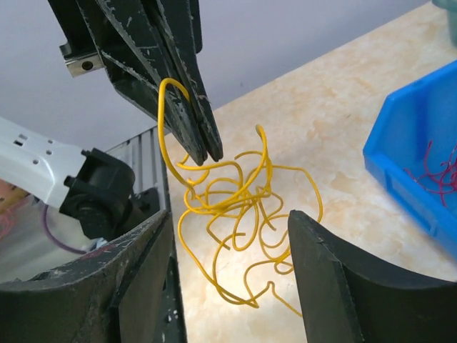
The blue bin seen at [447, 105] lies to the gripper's right.
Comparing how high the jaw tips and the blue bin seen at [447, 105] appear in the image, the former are lower.
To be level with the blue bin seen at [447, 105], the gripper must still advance 186 mm.
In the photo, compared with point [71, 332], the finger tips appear higher.
